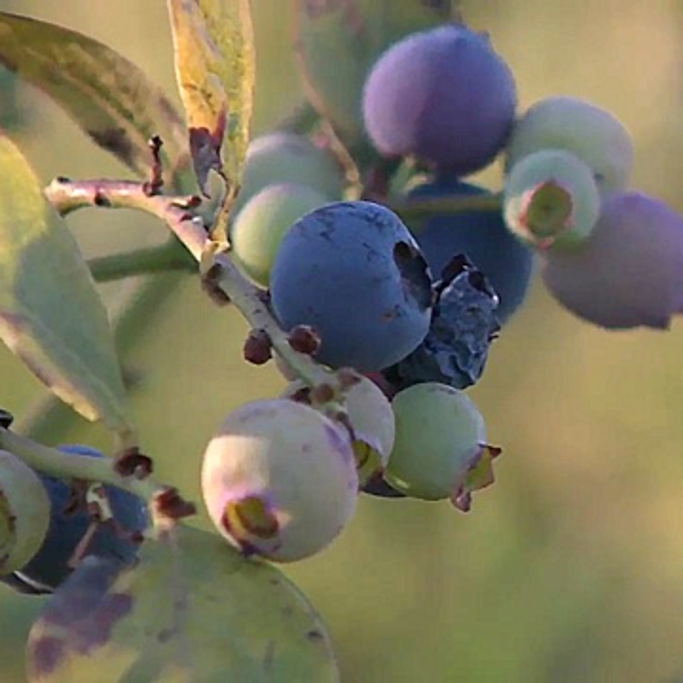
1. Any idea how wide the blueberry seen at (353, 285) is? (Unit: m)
I'd say 0.015 meters.
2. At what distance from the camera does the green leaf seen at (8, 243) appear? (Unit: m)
Roughly 0.196 meters from the viewpoint.
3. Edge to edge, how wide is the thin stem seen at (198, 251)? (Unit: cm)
0.3 centimeters or so.
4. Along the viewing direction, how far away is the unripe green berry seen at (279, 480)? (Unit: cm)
Approximately 18.7 centimeters.
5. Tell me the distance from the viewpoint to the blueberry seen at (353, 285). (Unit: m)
That's 0.204 meters.
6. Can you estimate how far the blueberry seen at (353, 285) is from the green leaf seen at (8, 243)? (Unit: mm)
~29 millimeters
